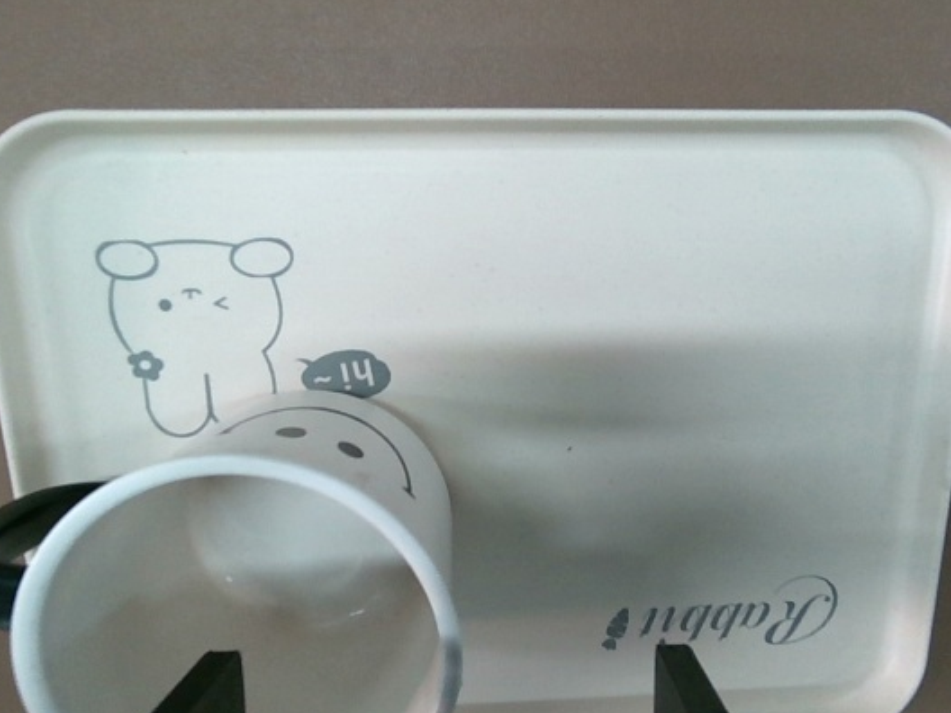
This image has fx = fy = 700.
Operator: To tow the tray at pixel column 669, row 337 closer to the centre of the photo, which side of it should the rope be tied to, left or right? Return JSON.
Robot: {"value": "left"}
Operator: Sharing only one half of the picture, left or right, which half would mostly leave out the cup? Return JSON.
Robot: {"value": "right"}
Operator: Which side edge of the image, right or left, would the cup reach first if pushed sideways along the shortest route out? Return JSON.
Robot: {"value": "left"}
